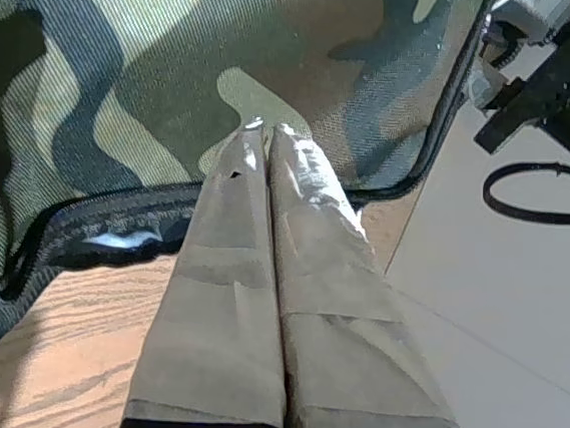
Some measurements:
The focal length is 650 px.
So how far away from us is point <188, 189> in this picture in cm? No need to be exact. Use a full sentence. Along the camera's viewing axis, point <188, 189> is 28 cm out.
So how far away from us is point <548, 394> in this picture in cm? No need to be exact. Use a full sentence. Along the camera's viewing axis, point <548, 394> is 84 cm out.
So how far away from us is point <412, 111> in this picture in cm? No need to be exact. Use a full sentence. Along the camera's viewing axis, point <412, 111> is 37 cm out.
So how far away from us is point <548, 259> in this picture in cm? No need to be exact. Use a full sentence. Along the camera's viewing axis, point <548, 259> is 84 cm out.
